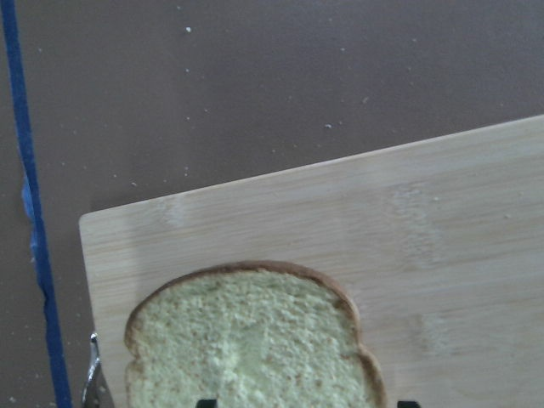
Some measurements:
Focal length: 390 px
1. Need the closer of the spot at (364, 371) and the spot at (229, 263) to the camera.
The spot at (364, 371)
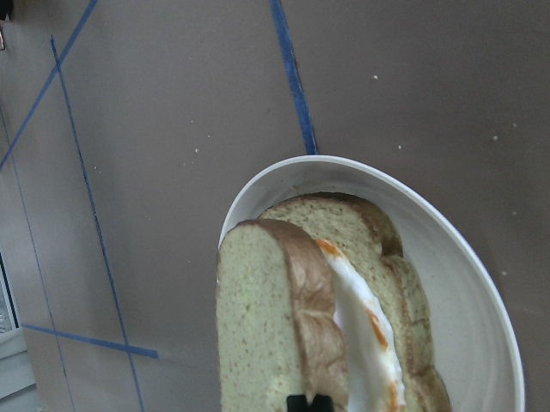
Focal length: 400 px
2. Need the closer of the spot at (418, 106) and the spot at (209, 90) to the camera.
The spot at (418, 106)
